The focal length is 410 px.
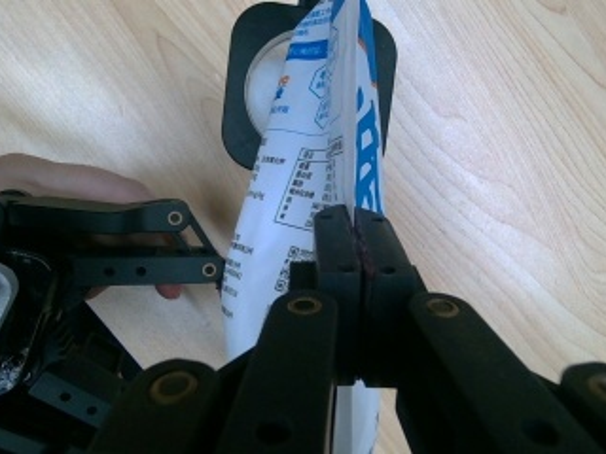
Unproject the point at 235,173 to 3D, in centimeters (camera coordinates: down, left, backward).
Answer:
(-3.4, 4.2, -26.3)

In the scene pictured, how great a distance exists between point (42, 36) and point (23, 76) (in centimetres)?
2.7

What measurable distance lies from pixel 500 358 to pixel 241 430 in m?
0.039

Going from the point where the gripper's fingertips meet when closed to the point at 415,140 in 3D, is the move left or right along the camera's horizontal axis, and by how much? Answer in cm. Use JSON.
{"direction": "right", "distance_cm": 6.2}

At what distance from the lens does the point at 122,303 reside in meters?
0.267

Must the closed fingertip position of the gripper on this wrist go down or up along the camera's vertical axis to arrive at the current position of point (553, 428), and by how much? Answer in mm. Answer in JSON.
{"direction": "down", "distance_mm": 17}

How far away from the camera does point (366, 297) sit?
0.081 meters

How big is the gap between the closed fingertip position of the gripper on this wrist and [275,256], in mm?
41

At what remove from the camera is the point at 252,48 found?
0.178m

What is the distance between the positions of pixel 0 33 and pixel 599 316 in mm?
432

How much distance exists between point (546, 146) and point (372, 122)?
7.72 inches

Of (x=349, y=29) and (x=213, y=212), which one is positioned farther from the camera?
(x=213, y=212)

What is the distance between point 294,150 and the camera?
149 mm

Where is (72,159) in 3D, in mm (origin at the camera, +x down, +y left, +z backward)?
(-42, 143, -259)

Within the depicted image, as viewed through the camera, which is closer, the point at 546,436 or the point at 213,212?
the point at 546,436

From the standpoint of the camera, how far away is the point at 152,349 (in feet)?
0.887

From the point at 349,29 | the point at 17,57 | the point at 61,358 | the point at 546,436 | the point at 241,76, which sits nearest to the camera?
the point at 546,436

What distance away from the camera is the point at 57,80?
25.4 cm

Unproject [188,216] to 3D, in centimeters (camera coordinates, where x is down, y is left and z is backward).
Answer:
(-0.4, 4.1, -14.9)

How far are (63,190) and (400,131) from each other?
19.3 cm

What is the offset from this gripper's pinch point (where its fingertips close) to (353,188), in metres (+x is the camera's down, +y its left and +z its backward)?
(-0.018, -0.003, -0.008)

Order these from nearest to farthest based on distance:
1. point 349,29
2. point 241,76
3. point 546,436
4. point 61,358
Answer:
point 546,436 < point 349,29 < point 61,358 < point 241,76

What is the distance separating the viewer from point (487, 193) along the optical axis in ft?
0.894

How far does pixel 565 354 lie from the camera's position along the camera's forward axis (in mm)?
286

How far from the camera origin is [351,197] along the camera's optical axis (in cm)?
11.9

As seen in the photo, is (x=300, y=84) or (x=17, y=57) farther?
(x=17, y=57)

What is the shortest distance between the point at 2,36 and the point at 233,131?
180mm
